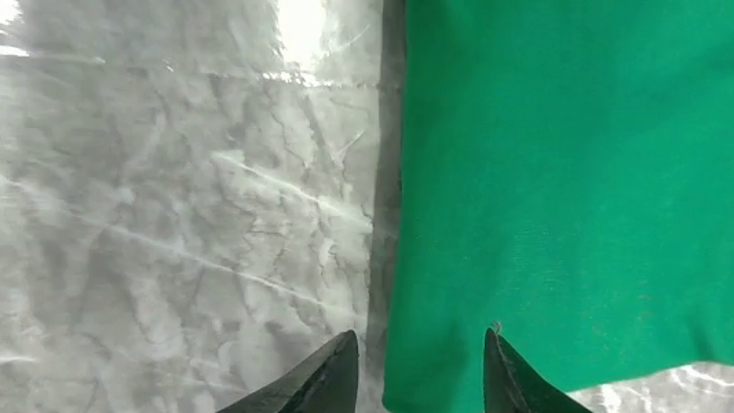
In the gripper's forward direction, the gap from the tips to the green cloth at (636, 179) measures 56 mm.
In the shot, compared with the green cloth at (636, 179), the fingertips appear lower.
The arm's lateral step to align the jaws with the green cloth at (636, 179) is 69 mm to the right.
